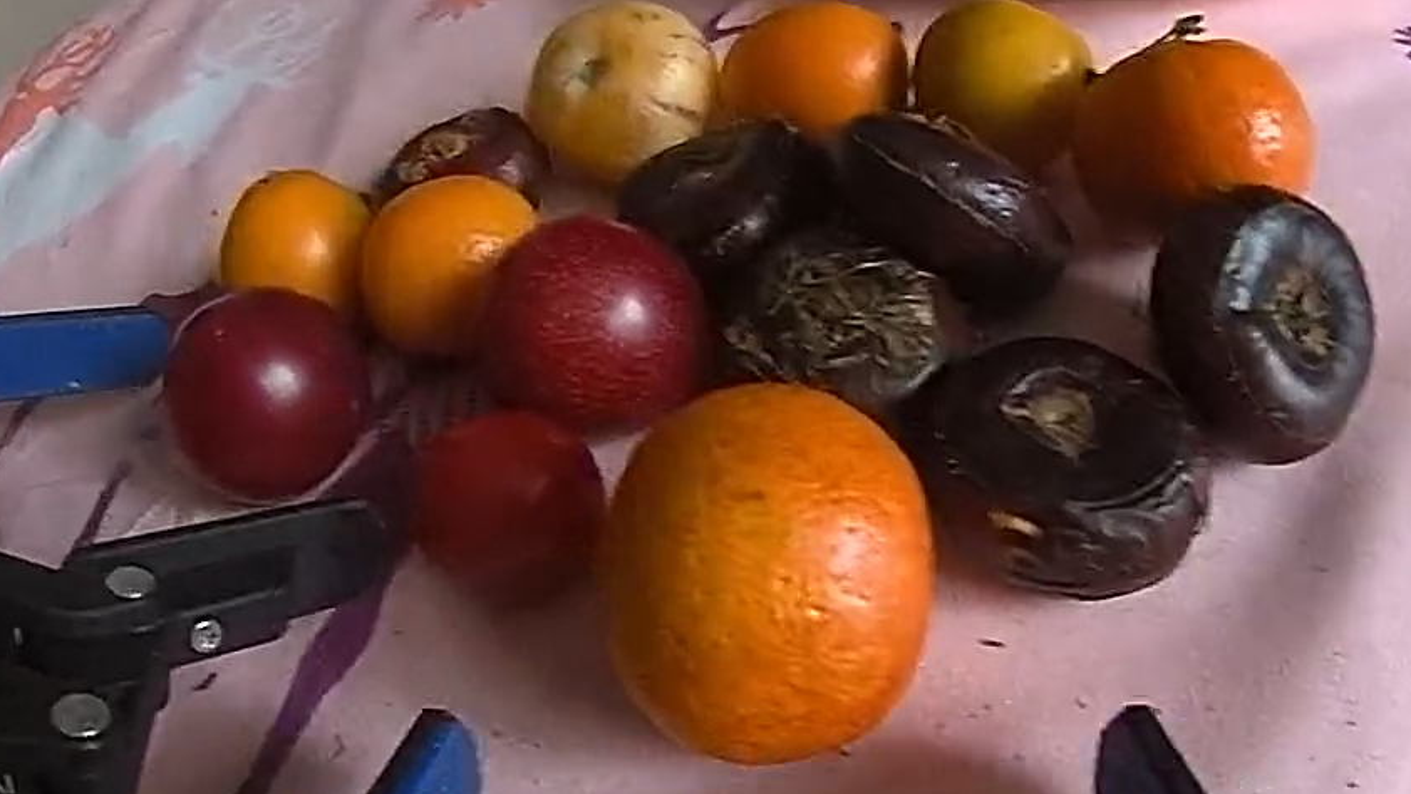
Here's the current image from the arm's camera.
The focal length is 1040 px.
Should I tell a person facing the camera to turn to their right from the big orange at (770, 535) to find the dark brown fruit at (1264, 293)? No
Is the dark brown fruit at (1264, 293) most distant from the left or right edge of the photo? Left
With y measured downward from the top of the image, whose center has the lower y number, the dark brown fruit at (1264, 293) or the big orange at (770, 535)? The dark brown fruit
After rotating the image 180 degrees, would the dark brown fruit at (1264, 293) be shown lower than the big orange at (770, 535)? Yes
